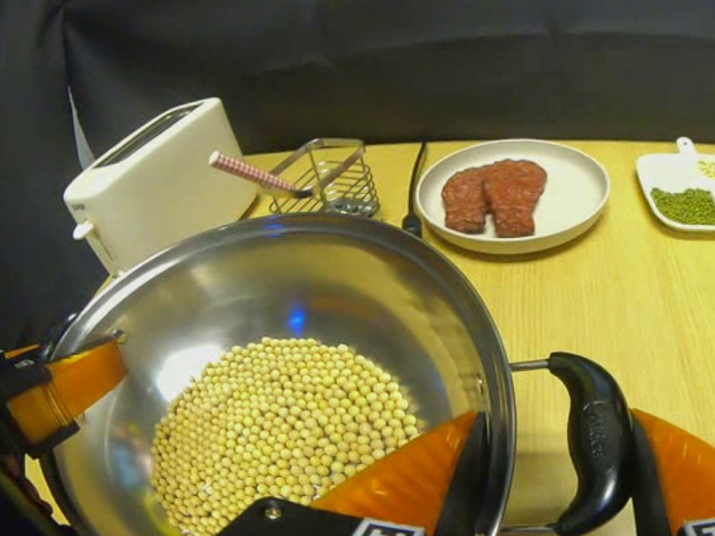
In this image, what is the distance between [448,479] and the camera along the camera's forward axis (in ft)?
0.333

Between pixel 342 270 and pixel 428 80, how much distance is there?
0.407 m

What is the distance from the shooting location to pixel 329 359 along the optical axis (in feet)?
0.825

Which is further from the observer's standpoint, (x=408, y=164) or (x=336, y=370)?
(x=408, y=164)

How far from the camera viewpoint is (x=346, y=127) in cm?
62.1

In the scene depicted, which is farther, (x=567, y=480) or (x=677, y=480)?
(x=567, y=480)

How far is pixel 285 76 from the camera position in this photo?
0.592 m

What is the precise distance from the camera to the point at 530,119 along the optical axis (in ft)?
1.657

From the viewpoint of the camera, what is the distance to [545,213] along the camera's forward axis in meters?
0.398

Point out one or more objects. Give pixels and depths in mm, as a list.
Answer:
- pot (274, 285): 275 mm

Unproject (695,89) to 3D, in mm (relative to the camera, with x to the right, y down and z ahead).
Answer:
(405, -267, 370)

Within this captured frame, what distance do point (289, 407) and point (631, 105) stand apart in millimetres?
542

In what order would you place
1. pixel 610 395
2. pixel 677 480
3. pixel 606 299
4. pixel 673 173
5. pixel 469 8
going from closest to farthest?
1. pixel 677 480
2. pixel 610 395
3. pixel 606 299
4. pixel 673 173
5. pixel 469 8

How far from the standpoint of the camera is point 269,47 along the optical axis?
569mm

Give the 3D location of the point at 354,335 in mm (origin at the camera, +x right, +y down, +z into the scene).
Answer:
(-3, 45, 252)

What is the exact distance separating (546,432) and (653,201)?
0.296 meters

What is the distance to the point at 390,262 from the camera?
8.42 inches

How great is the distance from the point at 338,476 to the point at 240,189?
1.340 feet
